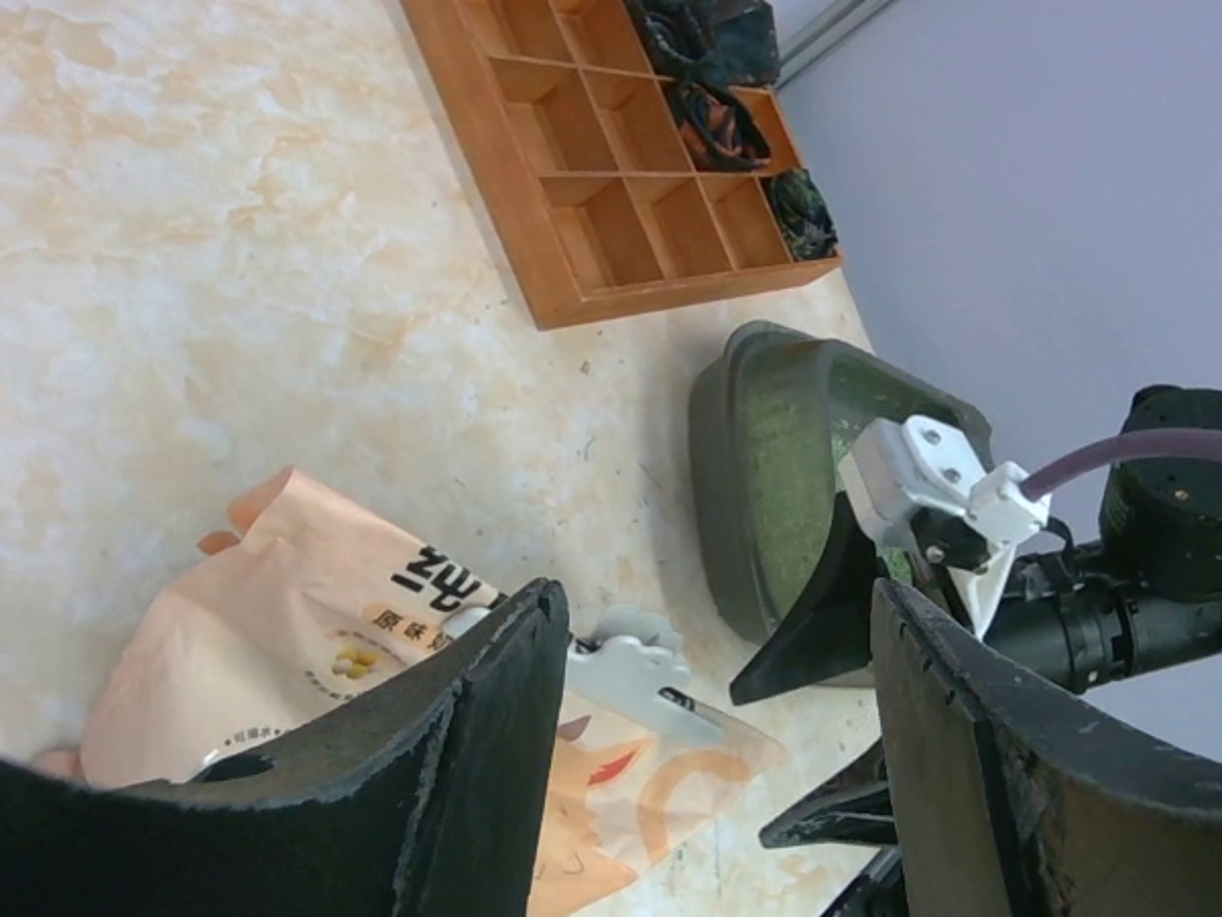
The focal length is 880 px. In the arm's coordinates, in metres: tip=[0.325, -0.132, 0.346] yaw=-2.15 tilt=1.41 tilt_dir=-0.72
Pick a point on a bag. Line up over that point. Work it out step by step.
Bag: at (312, 608)
Going straight down, the gripper lands at: (202, 805)
Offset right in the picture ≈ -0.011 m, ignoring height (the point only appears right of the landing spot because of the viewpoint)
Offset up in the picture ≈ 0.049 m
Picture right, in the arm's axes = (cos(yaw), sin(yaw)) = (cos(-2.15), sin(-2.15)) = (-0.547, -0.837)
Picture up, in the arm's axes = (-sin(yaw), cos(yaw)) = (0.837, -0.547)
Move = offset right × picture right + offset up × picture up = -0.011 × (-0.547, -0.837) + 0.049 × (0.837, -0.547) = (0.047, -0.018) m
Goal = tip + move = (0.325, -0.132) + (0.047, -0.018) = (0.372, -0.150) m
Distance to move = √(0.047² + (-0.018)²) = 0.050 m
Already lined up (within 0.02 m)? 0.050 ≥ 0.02, so no
